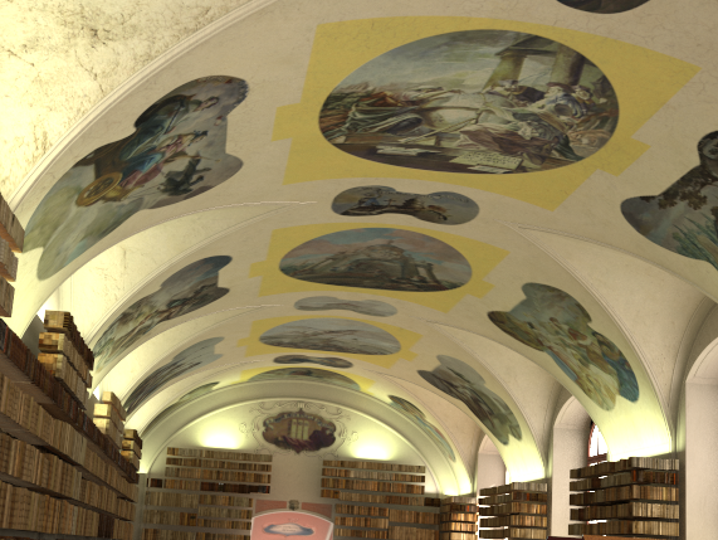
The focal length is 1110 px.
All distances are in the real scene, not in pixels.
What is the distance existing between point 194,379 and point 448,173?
18633 mm

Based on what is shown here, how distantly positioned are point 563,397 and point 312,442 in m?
11.9

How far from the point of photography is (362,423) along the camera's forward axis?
37.3 m

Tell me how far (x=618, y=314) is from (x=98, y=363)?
32.0 ft

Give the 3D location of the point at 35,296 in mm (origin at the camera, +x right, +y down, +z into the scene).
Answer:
(-4210, 345, 14450)

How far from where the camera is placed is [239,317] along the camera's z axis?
26.1 m

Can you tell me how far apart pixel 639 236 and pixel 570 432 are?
12038 mm

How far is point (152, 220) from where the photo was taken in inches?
632

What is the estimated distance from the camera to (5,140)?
11.5m

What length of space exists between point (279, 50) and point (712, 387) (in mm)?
11864

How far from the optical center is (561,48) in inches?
499

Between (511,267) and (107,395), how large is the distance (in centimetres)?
871

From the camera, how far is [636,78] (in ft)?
42.5

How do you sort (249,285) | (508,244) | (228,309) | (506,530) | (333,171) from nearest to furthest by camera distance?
1. (333,171)
2. (508,244)
3. (249,285)
4. (228,309)
5. (506,530)

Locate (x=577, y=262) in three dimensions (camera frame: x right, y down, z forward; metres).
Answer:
(3.74, -0.12, 19.18)

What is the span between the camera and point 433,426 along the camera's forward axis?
36.2 m

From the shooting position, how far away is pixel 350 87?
13696mm

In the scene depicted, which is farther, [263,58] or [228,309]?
[228,309]

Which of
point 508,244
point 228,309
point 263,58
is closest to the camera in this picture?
point 263,58

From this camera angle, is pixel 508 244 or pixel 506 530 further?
pixel 506 530

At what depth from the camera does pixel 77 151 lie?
11958 mm

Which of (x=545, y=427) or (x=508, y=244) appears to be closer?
(x=508, y=244)

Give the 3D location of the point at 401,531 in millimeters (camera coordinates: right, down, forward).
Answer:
(1382, 8460, 35768)
